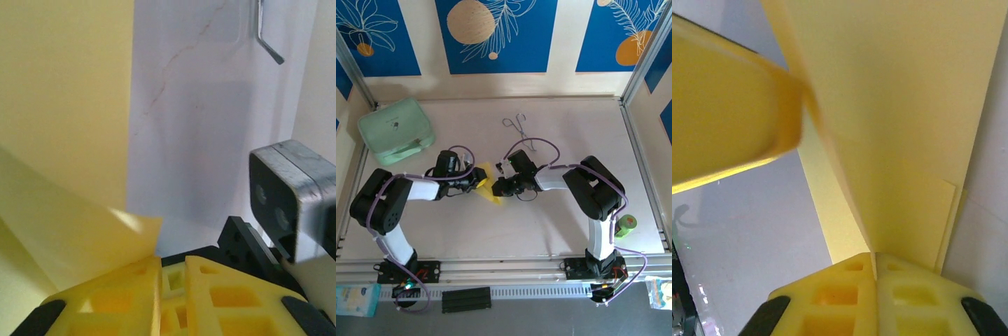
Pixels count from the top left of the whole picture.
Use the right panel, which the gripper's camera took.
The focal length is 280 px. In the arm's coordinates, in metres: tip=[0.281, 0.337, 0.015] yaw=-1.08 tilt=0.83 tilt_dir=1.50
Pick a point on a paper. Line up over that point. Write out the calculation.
Paper: pixel (915, 105)
Spot straight below the gripper: (885, 262)
Offset right in the picture ≈ 0.016 m
Offset up in the picture ≈ 0.053 m
Picture right, in the arm's axes = (cos(yaw), sin(yaw)) = (cos(-1.08), sin(-1.08)) = (0.471, -0.882)
Picture up, in the arm's axes = (-sin(yaw), cos(yaw)) = (0.882, 0.471)
Move = offset right × picture right + offset up × picture up = 0.016 × (0.471, -0.882) + 0.053 × (0.882, 0.471) = (0.054, 0.011) m
New position = tip + move = (0.281, 0.337) + (0.054, 0.011) = (0.335, 0.348) m
Length of the move = √(0.054² + 0.011²) = 0.055 m
Lined up before the move (within 0.02 m)? 0.055 ≥ 0.02, so no
